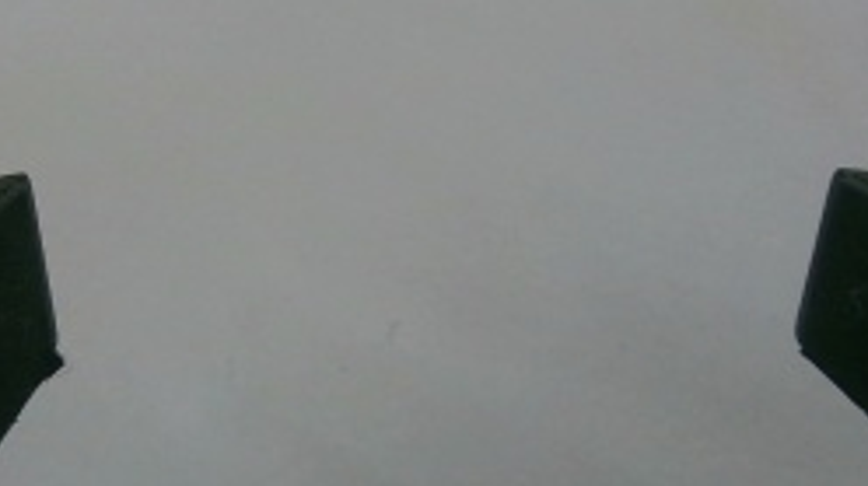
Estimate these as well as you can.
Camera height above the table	14 cm
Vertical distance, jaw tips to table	6 cm
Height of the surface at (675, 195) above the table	0 cm
